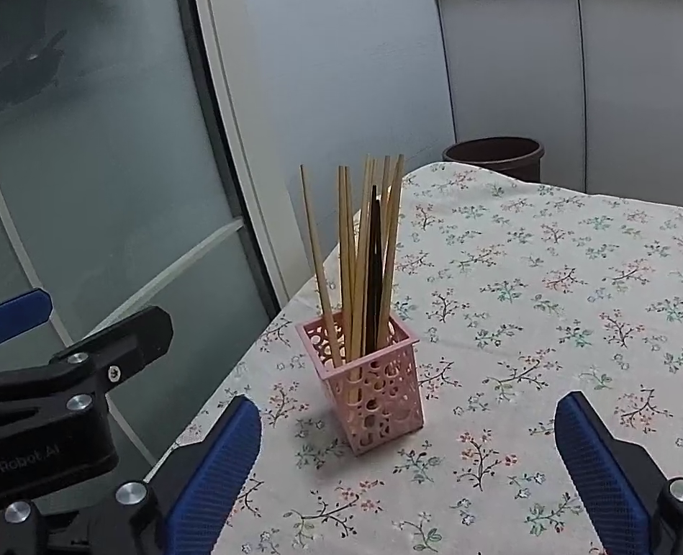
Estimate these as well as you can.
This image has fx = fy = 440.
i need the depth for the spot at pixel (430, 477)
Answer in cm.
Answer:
32.1 cm
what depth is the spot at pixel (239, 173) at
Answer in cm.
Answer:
50.3 cm
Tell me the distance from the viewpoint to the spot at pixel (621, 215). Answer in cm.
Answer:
57.7 cm
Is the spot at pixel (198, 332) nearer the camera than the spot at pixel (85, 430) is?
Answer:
nope
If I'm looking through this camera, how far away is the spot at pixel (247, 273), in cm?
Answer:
55.5 cm
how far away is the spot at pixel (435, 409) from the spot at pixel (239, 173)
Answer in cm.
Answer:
33.8 cm
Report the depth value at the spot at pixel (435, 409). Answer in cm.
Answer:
38.2 cm
